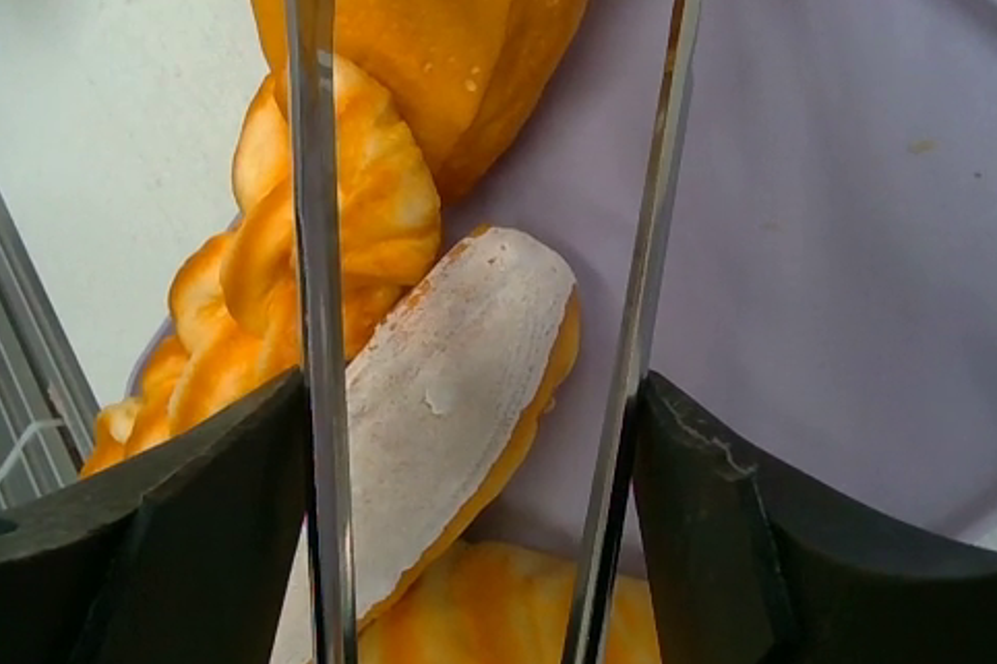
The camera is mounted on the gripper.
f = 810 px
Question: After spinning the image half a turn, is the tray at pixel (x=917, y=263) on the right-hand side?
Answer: no

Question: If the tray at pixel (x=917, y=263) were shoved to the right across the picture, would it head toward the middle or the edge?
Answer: the edge

